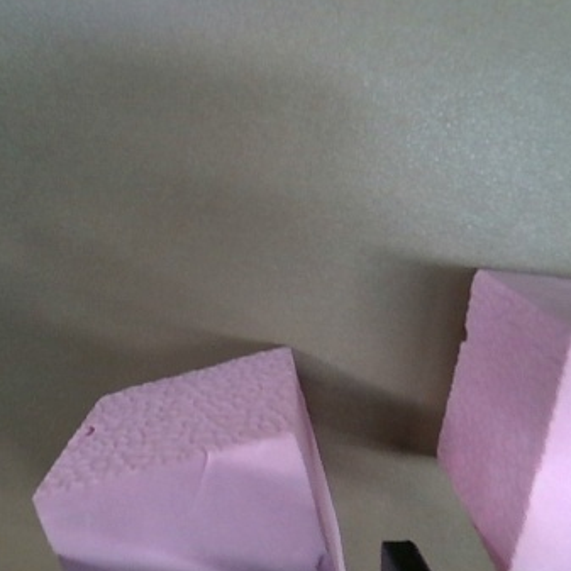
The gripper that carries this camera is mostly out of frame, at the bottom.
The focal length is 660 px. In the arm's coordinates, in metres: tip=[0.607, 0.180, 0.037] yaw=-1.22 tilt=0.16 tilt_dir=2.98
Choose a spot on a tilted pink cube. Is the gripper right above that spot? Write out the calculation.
Tilted pink cube: pixel (197, 556)
Where the gripper would land: (191, 551)
Error right in the image ≈ 0.005 m
Error up in the image ≈ 0.015 m
Image right, in the arm's axes = (cos(yaw), sin(yaw)) = (cos(-1.22), sin(-1.22)) = (0.344, -0.939)
Image up, in the arm's axes = (-sin(yaw), cos(yaw)) = (0.939, 0.344)
Move = error right · image right + error up · image up = 0.005 · (0.344, -0.939) + 0.015 · (0.939, 0.344) = (0.016, 0.000) m
Target = tip + move = (0.607, 0.180) + (0.016, 0.000) = (0.623, 0.180) m
Distance to move = √(0.016² + 0.000²) = 0.016 m
Lined up (within 0.02 m)? 0.016 < 0.02, so yes
